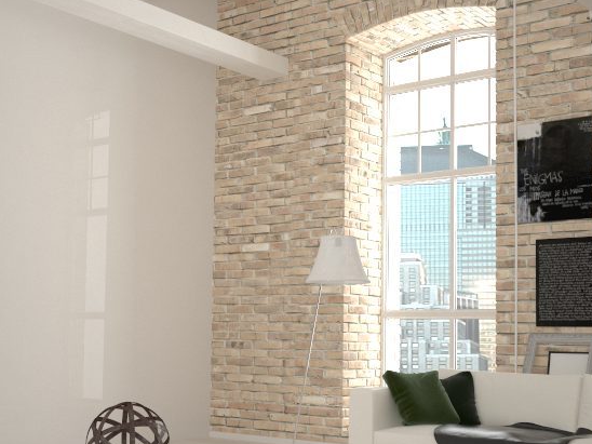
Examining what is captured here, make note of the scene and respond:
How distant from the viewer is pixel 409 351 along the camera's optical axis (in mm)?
9023

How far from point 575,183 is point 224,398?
3.91 m

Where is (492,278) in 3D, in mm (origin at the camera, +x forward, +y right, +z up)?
(8638, 1712, -501)

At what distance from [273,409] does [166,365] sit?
109cm

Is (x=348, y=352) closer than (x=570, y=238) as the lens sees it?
No

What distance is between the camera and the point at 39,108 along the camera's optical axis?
7.96m

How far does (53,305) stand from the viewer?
792cm

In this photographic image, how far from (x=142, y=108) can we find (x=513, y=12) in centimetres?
336

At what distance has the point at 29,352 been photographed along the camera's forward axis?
7681mm

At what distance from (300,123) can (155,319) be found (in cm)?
230

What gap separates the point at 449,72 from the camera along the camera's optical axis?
911 cm

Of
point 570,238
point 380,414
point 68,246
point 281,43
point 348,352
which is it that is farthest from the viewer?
point 281,43

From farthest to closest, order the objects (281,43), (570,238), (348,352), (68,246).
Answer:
(281,43), (348,352), (68,246), (570,238)

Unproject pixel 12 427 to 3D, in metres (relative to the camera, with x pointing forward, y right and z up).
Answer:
(7.49, -2.27, -1.64)

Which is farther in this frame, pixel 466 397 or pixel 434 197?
pixel 434 197

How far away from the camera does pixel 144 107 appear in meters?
8.98

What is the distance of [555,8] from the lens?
7858 millimetres

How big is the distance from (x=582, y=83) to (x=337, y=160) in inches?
88.4

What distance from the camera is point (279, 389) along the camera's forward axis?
29.5ft

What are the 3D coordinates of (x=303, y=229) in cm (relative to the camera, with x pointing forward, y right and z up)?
(903, 6, -7)

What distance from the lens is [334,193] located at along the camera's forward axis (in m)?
8.86

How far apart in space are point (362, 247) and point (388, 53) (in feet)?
6.34
